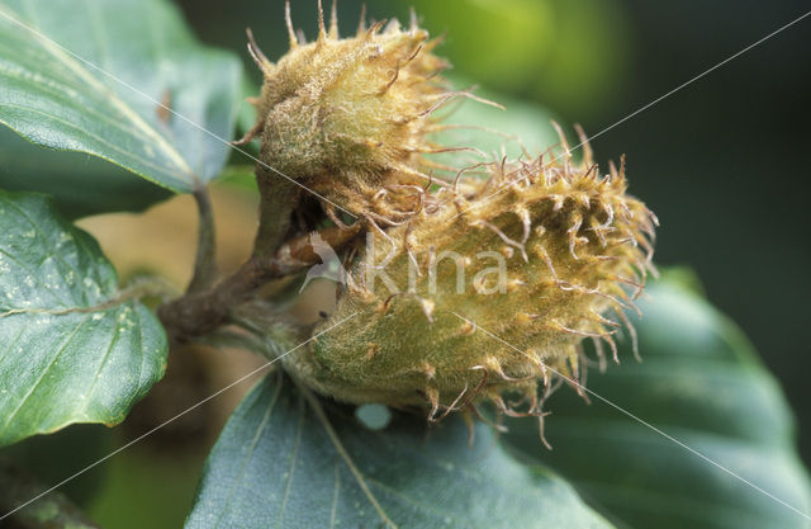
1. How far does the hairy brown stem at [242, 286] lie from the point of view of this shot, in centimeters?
8.5 centimeters
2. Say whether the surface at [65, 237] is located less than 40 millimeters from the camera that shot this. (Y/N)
N
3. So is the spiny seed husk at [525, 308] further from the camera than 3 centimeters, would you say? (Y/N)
Y
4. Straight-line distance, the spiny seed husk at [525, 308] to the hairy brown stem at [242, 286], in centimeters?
2.2 centimeters
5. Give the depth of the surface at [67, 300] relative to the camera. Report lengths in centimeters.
8.0 centimeters
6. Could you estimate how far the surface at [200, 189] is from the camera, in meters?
0.093 meters
